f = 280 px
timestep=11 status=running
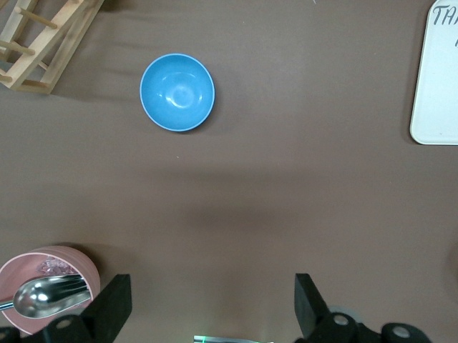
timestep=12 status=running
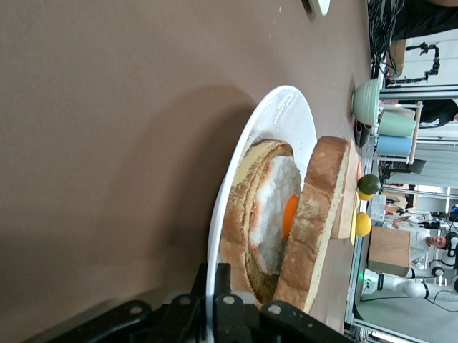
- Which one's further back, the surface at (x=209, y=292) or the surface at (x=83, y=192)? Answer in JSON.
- {"estimate": "surface at (x=209, y=292)"}
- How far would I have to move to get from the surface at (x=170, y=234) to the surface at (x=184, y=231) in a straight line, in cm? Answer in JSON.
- {"estimate_cm": 1.3}
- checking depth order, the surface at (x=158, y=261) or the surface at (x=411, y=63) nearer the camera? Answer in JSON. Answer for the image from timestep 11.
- {"estimate": "surface at (x=411, y=63)"}
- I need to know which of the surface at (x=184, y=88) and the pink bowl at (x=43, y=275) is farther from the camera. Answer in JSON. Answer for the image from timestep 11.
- {"estimate": "pink bowl at (x=43, y=275)"}
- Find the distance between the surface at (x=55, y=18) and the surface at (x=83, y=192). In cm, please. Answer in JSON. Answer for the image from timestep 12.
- {"estimate_cm": 6.1}
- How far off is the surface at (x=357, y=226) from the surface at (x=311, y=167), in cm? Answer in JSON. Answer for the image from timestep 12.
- {"estimate_cm": 86.0}
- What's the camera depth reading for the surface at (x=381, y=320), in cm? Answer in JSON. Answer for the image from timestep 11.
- {"estimate_cm": 63.9}
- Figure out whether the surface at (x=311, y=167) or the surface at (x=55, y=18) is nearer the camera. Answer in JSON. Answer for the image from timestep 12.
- {"estimate": "surface at (x=55, y=18)"}
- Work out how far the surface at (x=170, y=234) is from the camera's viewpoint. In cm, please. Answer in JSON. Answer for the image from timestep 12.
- {"estimate_cm": 15.2}
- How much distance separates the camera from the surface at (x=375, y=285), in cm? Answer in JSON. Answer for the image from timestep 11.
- {"estimate_cm": 62.0}
